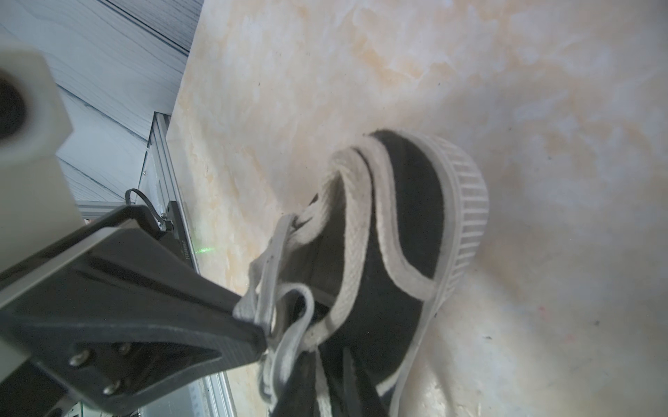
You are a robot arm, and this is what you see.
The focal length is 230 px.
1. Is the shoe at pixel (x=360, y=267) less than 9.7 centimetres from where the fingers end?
yep
